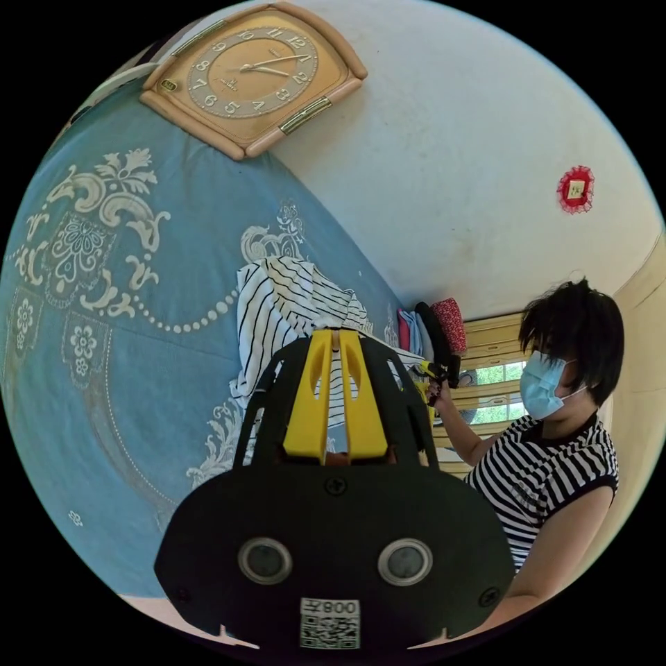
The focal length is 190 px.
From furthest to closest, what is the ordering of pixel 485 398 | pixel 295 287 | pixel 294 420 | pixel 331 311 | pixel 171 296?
pixel 485 398 > pixel 331 311 > pixel 295 287 > pixel 171 296 > pixel 294 420

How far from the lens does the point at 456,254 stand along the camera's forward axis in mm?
857

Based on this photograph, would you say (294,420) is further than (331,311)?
No

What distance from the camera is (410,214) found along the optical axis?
651 millimetres

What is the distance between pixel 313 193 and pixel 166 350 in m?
0.651

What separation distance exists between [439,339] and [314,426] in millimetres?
1237

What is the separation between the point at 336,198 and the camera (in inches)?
23.19

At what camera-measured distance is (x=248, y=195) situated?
1.113ft

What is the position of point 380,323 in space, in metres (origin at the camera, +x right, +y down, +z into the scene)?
(0.218, -0.070, 0.934)

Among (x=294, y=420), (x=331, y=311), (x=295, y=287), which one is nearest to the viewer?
(x=294, y=420)

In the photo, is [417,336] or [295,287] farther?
[417,336]

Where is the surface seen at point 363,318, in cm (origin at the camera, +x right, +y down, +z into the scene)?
(10.8, -7.4, 74.6)

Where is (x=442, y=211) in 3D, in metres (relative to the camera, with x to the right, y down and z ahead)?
(0.428, -0.503, 0.611)

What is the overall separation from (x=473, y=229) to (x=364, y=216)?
1.674 feet

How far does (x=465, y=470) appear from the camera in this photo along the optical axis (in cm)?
147.3

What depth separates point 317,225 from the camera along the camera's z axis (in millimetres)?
568

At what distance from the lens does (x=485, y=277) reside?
40.50 inches

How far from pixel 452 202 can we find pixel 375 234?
35.3cm

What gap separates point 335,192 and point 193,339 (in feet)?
2.088

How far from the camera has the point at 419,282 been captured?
114.6 cm

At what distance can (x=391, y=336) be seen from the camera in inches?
42.29

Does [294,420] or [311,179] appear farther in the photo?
[311,179]

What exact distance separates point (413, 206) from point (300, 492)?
2.764 ft
